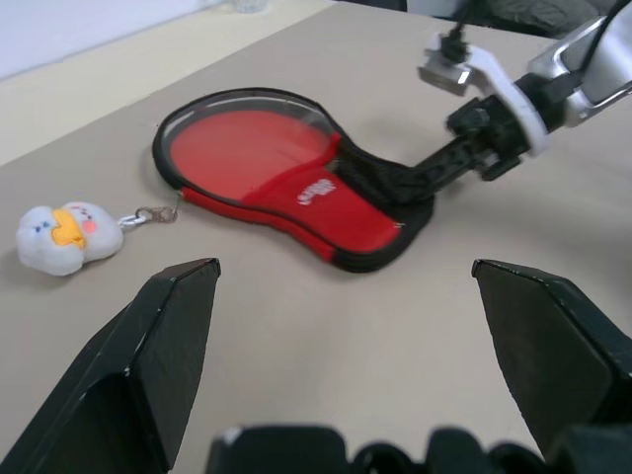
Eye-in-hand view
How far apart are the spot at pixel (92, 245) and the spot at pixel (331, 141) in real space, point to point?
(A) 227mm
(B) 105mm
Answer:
(A)
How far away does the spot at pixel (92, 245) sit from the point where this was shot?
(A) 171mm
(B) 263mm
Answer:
(B)
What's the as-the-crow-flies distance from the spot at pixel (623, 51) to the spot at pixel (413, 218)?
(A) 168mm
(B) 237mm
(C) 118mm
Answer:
(A)
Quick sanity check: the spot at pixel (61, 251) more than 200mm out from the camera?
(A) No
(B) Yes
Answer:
(B)
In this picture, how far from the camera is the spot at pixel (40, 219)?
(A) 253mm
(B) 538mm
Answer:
(A)
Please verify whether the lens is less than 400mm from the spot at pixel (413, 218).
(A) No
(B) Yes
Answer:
(B)
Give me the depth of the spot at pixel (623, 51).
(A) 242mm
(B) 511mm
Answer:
(A)
